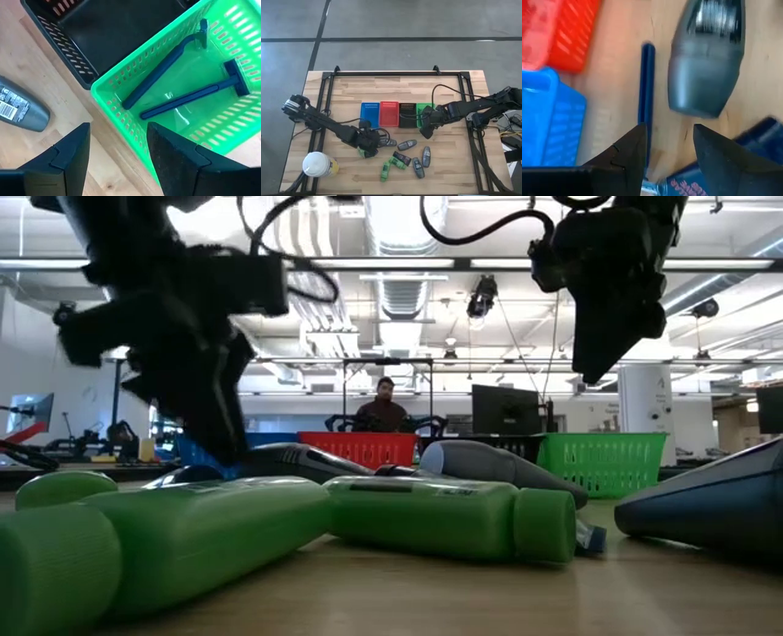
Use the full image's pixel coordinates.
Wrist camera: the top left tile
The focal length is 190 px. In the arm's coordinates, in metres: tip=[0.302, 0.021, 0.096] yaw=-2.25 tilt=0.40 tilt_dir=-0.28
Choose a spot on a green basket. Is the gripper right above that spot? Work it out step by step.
Green basket: at (242, 127)
Where the gripper would land: (128, 122)
Offset right in the image ≈ 0.099 m
Offset up in the image ≈ -0.003 m
Image right, in the arm's axes = (cos(yaw), sin(yaw)) = (cos(-2.25), sin(-2.25)) = (-0.628, -0.778)
Image up, in the arm's axes = (-sin(yaw), cos(yaw)) = (0.778, -0.628)
Move = offset right · image right + offset up · image up = 0.099 · (-0.628, -0.778) + (-0.003) · (0.778, -0.628) = (-0.065, -0.075) m
New position = tip + move = (0.302, 0.021) + (-0.065, -0.075) = (0.237, -0.054) m
Distance to move = √((-0.065)² + (-0.075)²) = 0.099 m
Lined up (within 0.02 m)? 0.099 ≥ 0.02, so no
